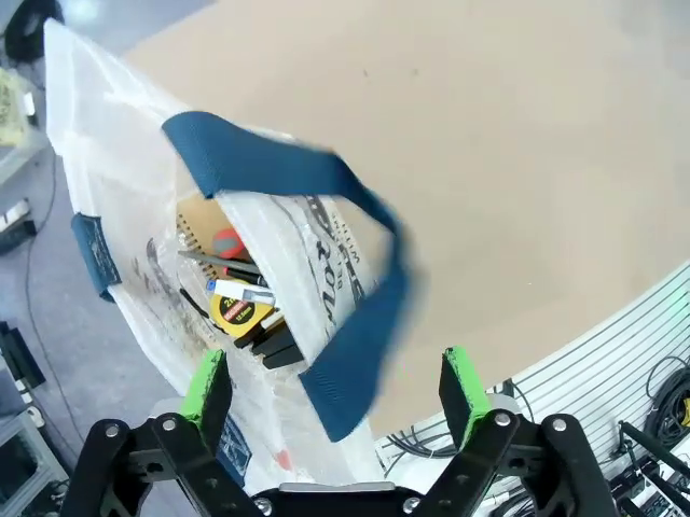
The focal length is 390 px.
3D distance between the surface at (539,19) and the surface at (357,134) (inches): 13
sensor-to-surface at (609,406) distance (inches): 29
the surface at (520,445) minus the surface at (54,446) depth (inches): -56
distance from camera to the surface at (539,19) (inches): 16
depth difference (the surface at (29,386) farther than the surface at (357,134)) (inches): 41
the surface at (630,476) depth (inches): 29
